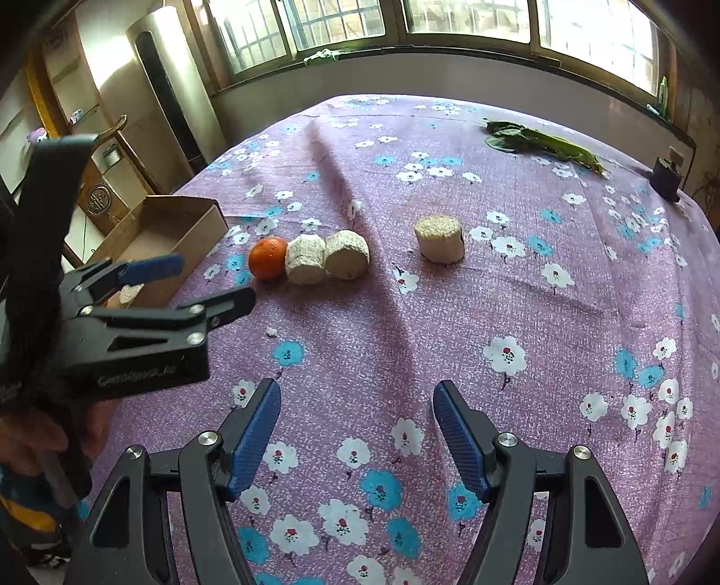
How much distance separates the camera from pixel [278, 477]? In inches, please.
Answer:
~4.9 inches.
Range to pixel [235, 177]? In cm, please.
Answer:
~35.1 centimeters.
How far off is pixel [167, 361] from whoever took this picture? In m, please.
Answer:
~0.089 meters.
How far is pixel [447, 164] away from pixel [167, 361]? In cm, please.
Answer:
~31.1 centimeters.
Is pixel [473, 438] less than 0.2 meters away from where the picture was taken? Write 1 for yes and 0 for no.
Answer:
1
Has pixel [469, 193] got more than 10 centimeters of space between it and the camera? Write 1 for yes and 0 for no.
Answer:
1
